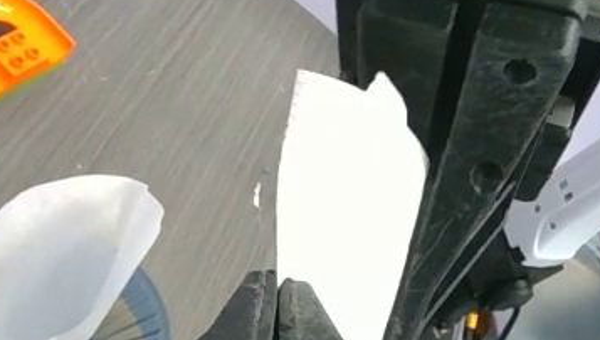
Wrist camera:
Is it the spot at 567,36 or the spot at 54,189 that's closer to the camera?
the spot at 567,36
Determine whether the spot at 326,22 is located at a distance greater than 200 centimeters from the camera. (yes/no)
no
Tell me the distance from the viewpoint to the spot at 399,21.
17.3 centimeters
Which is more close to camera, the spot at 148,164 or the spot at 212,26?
the spot at 148,164
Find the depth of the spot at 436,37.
17.3 centimeters
